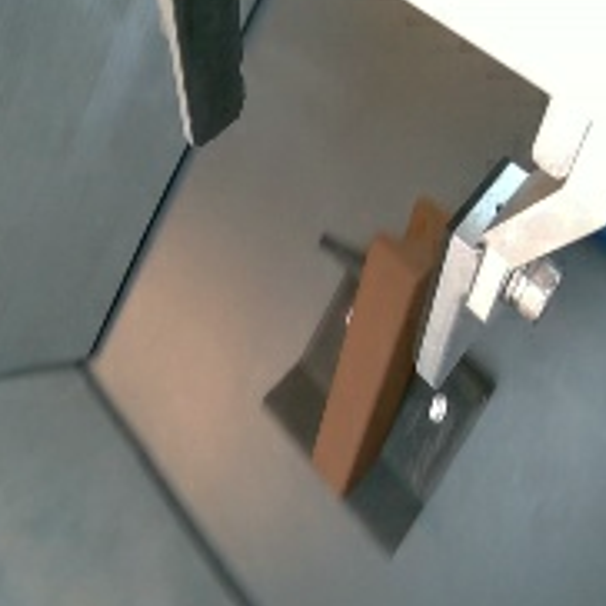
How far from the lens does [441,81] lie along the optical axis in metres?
0.370

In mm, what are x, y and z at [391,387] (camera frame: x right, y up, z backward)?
(50, -37, -298)

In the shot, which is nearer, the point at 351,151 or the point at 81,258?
the point at 351,151

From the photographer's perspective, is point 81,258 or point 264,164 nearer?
point 264,164

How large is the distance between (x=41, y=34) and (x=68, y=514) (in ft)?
0.955

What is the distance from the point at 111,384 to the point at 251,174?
199 mm

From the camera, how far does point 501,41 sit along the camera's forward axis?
0.083 meters

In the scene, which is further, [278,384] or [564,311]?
[278,384]

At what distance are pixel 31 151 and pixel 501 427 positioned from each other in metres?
0.396

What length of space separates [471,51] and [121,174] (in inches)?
11.32

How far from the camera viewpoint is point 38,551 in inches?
16.10

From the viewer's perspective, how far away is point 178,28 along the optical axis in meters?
0.140

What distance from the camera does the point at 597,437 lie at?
1.059 feet

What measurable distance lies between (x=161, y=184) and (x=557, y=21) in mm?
411

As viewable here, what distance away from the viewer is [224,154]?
0.439 meters

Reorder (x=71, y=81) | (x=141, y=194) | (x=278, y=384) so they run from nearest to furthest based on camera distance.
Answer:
(x=278, y=384) → (x=71, y=81) → (x=141, y=194)

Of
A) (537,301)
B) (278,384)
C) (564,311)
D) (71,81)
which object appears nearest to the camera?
(537,301)

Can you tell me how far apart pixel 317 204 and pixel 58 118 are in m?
0.220

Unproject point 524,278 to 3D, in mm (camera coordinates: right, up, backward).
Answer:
(50, 4, -119)

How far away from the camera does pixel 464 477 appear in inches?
13.91

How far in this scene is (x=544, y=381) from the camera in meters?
0.336

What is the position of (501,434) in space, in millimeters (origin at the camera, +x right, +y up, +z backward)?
(131, -66, -345)

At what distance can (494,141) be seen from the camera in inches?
13.95
